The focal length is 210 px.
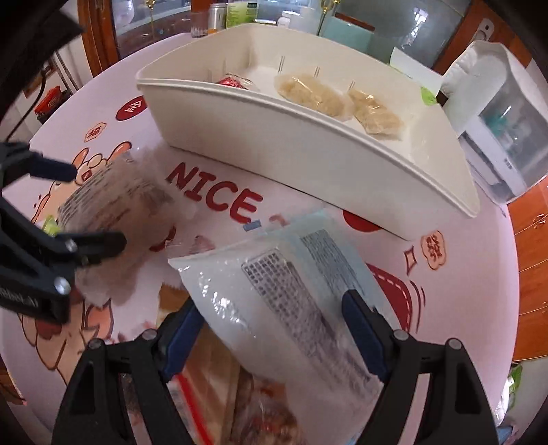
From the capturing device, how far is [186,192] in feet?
0.55

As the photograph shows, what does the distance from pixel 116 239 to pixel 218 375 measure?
9.9 cm

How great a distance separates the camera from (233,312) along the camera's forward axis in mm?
92

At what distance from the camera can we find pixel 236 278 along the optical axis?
0.10 meters

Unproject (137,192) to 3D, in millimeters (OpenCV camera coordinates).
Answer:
(-94, -29, 118)

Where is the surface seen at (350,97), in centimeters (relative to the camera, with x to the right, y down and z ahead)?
(10.5, -19.2, 23.1)

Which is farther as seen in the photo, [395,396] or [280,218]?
[280,218]

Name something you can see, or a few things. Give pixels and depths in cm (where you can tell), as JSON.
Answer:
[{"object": "white-and-blue pouch", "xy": [284, 301]}, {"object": "white bin", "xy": [308, 143], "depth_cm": 12.6}]

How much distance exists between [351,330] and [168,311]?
105mm

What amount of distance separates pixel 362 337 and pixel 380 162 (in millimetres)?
102

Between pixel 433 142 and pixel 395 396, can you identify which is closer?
pixel 395 396

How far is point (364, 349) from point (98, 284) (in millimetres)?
193

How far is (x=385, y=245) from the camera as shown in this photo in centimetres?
18.0

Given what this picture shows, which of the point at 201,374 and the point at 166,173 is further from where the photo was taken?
the point at 166,173

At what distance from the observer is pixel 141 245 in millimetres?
132

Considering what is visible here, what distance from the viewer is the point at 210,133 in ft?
0.48

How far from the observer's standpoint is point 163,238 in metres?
0.15

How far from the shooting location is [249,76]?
0.826ft
